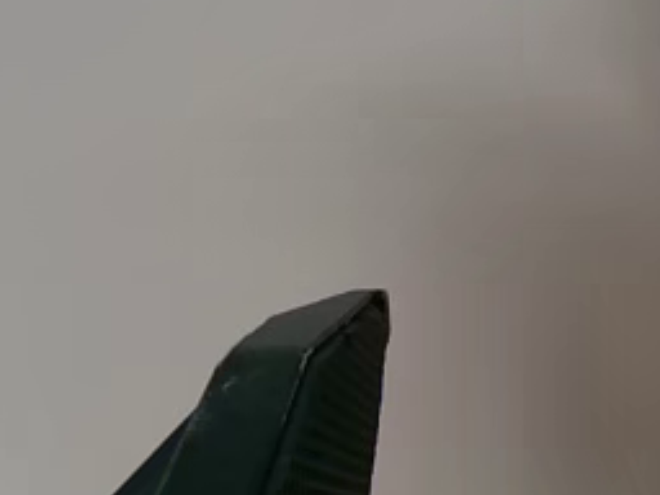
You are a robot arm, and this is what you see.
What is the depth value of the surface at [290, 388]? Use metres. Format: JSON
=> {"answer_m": 0.077}
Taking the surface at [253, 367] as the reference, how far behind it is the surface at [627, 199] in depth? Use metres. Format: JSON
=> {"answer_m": 0.168}
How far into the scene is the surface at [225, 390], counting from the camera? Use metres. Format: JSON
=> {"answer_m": 0.078}
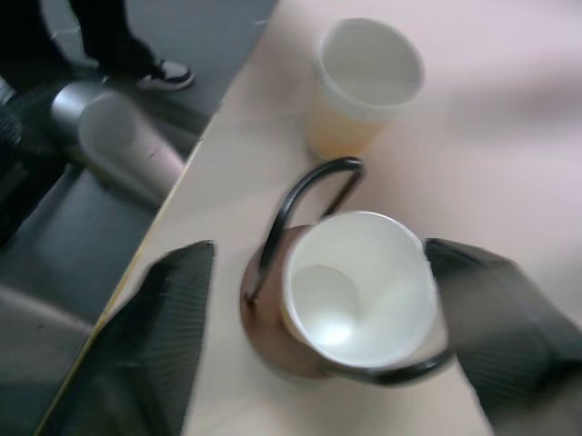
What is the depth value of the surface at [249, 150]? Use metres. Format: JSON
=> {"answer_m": 0.286}
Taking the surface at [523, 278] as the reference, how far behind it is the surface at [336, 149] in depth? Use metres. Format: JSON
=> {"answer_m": 0.209}
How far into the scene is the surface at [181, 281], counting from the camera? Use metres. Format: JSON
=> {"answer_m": 0.076}
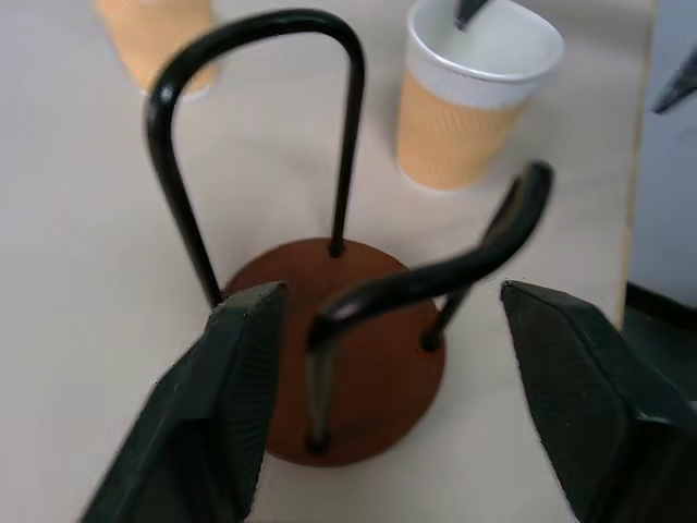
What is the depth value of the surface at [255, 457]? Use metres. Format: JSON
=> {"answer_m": 0.075}
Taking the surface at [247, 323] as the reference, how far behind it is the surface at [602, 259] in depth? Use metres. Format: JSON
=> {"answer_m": 0.164}
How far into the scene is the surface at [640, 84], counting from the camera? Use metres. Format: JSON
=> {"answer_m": 0.326}
